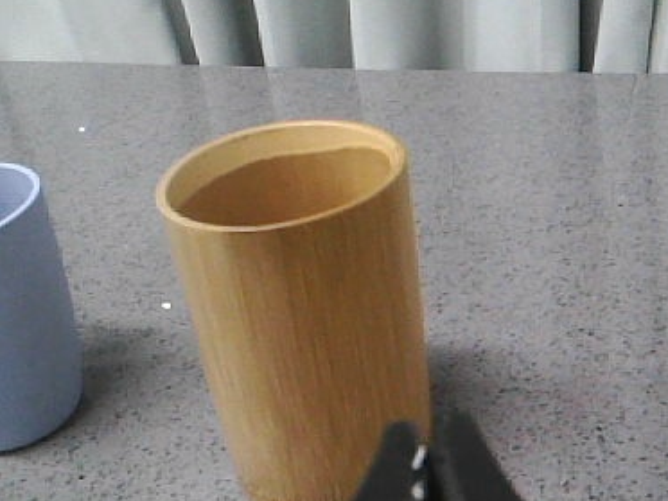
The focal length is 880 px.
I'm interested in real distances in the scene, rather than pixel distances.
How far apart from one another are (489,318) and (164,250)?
0.201 meters

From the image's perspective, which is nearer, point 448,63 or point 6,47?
point 448,63

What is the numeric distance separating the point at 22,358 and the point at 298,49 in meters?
0.468

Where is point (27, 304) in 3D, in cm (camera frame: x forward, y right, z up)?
(35.9, -11.8, -2.1)

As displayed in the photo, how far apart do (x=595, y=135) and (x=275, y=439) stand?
360 mm

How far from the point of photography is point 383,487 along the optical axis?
0.093 metres

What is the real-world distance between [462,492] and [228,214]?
9.77 inches

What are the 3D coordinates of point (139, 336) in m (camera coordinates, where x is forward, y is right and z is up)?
(0.449, -0.095, -0.042)

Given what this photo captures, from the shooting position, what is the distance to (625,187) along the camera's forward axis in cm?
51.4

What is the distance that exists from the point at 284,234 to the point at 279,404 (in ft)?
0.215

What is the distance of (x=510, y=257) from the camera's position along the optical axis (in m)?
0.464

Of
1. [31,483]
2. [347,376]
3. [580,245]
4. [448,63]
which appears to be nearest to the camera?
[347,376]

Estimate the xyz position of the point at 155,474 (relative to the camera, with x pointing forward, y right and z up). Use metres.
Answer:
(0.365, -0.071, -0.090)

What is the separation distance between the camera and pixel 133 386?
41.6 centimetres

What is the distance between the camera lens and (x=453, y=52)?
732 millimetres

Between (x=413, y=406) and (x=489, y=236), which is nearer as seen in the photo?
(x=413, y=406)

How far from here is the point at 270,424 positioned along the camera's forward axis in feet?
1.001

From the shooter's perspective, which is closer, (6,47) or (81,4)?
(81,4)

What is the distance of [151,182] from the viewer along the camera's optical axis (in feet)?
1.976

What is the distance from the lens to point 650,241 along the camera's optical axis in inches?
18.07

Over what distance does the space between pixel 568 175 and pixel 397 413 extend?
0.275m

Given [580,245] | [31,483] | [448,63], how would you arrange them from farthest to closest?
[448,63] > [580,245] > [31,483]

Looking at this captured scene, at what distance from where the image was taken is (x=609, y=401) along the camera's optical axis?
1.185ft
